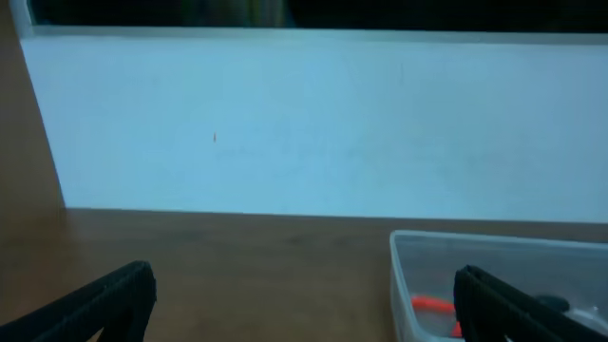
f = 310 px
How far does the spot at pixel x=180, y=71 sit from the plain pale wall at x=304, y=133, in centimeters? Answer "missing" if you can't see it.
26.0 cm

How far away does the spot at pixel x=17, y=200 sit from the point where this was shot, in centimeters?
59.2 cm

